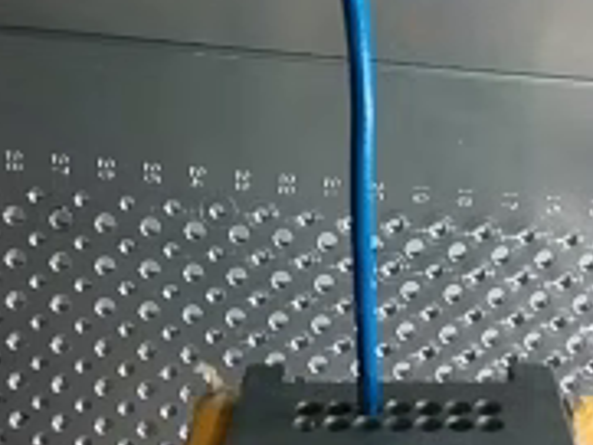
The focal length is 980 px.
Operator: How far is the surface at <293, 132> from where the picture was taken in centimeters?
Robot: 43.7
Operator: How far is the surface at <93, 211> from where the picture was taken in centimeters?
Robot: 45.3
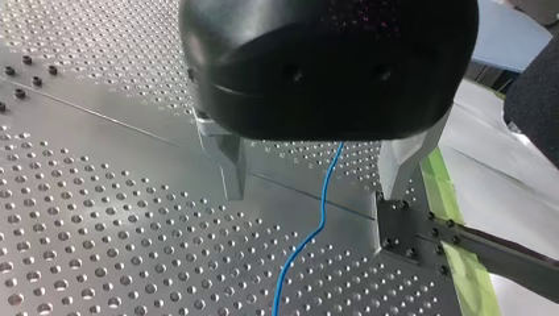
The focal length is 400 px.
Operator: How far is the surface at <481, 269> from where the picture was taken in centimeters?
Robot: 47.6
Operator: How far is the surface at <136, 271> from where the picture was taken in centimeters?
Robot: 32.2
